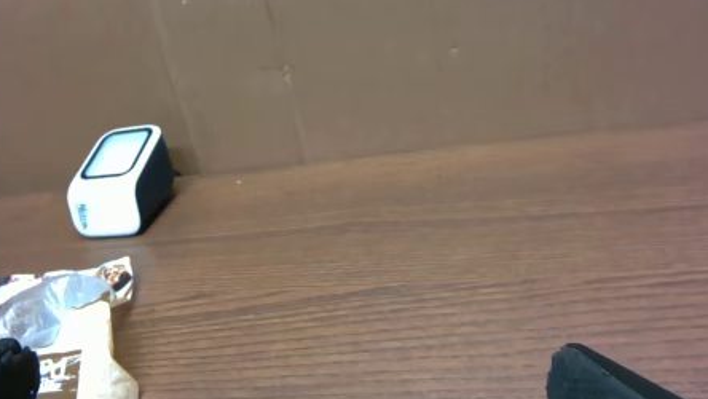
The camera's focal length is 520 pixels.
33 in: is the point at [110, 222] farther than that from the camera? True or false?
False
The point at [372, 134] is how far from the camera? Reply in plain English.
Close to 24.8 in.
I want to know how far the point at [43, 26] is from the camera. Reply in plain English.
Looks like 24.2 in.
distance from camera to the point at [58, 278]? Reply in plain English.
I'd say 15.7 in.
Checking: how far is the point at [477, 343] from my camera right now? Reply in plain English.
It's 13.7 in away.
